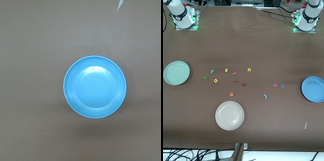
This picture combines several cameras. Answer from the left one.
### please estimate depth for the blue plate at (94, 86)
Approx. 0.56 meters.

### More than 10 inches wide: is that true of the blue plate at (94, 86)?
No.

